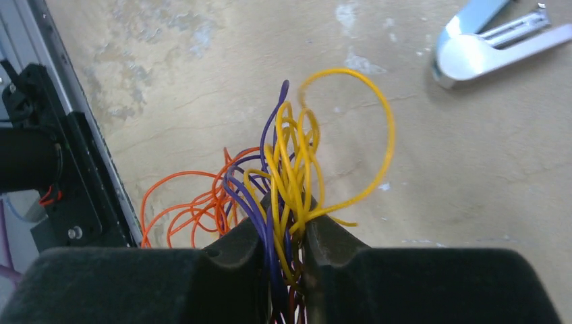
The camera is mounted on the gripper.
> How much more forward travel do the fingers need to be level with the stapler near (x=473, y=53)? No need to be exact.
0.06 m
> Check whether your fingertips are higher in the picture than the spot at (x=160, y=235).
yes
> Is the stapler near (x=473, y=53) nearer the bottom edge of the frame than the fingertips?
no
